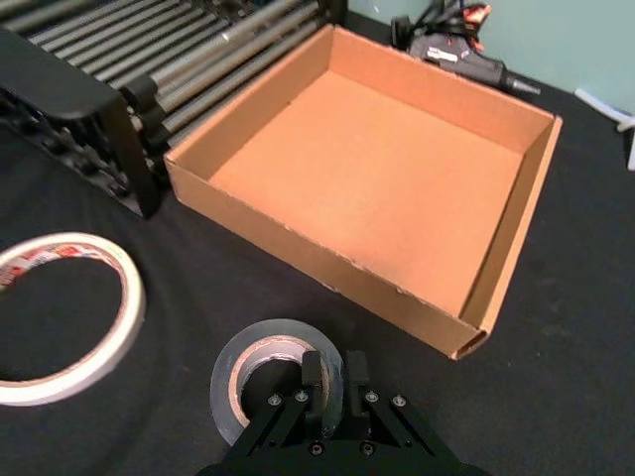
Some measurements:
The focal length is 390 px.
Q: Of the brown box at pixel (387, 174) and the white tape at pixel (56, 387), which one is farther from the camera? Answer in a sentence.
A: Seen from the camera, of the white tape at pixel (56, 387) and the brown box at pixel (387, 174) the further one is the brown box.
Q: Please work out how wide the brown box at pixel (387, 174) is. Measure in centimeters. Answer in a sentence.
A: The true width of the brown box at pixel (387, 174) is 20.0 cm.
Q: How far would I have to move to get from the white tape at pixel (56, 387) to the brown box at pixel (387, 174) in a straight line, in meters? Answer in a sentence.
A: The distance from the white tape at pixel (56, 387) to the brown box at pixel (387, 174) is 0.236 m.
